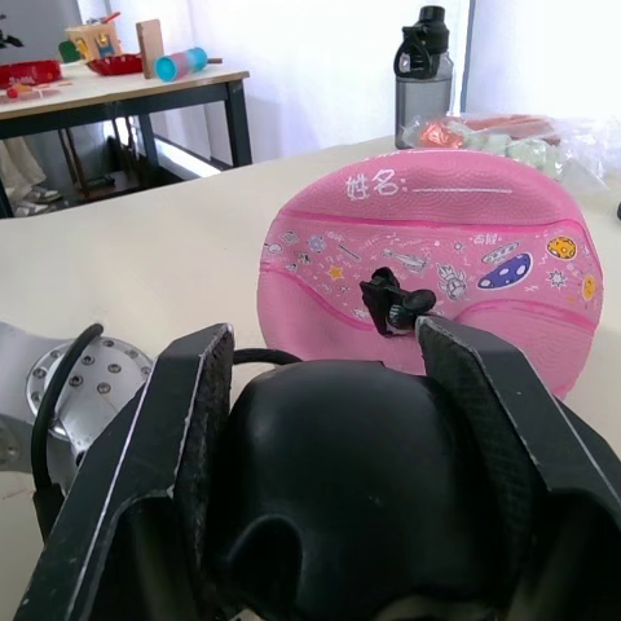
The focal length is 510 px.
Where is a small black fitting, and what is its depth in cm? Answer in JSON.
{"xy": [395, 304], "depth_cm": 23.0}
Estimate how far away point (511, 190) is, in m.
0.236
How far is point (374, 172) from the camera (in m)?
0.263
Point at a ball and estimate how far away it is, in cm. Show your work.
Pixel: (431, 265)
Edges: (267, 236), (603, 288)
Size in the image = √((603 − 267)² + (288 − 236)²) = 340 px
True size ≈ 16.2 cm
Distance = focal length × true size / size in the image = 510 × 16.2 / 340 = 24.3 cm
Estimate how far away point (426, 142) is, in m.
0.675
